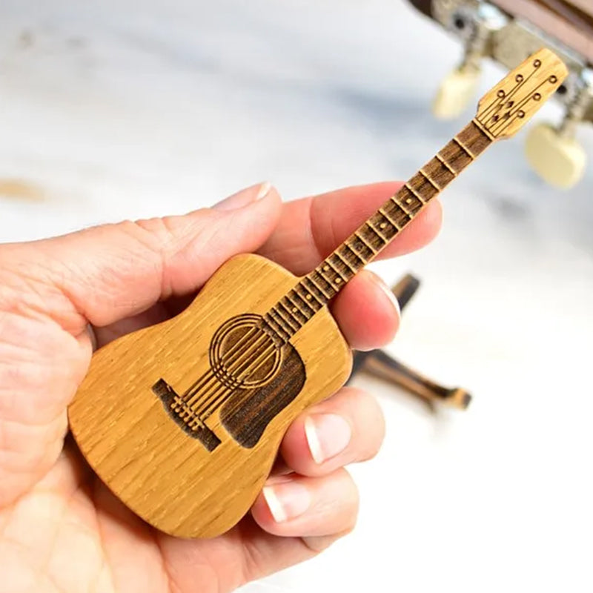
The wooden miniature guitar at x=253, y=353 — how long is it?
Around 13.5 cm.
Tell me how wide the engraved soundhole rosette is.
Around 1.6 cm.
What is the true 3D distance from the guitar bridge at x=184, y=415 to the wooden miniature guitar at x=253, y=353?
Around 2.0 cm.
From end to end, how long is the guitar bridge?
Around 1.9 cm.
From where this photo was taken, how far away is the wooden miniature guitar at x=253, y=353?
Around 26.2 cm.
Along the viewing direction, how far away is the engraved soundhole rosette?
Around 26.2 cm.
